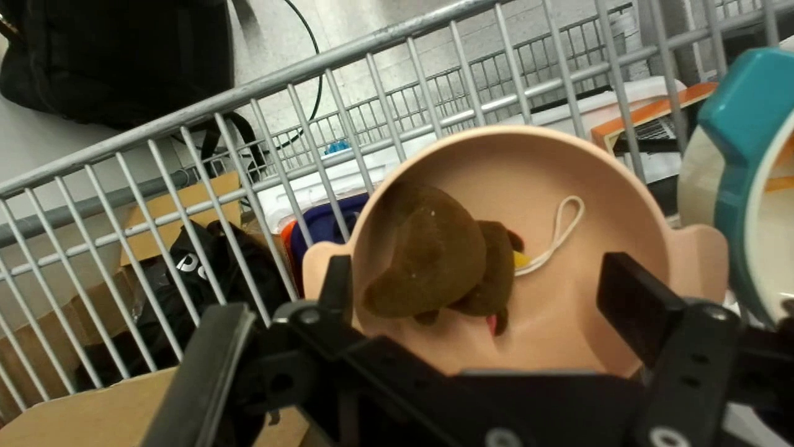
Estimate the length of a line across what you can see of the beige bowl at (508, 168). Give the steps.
Actual size ~ 14.7 cm
Edges: (311, 247), (726, 253)
Apparent size = sqrt((726 - 311)**2 + (253 - 247)**2) = 415 px
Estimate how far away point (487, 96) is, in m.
0.833
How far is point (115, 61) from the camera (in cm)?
62.7
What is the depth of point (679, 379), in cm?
8.5
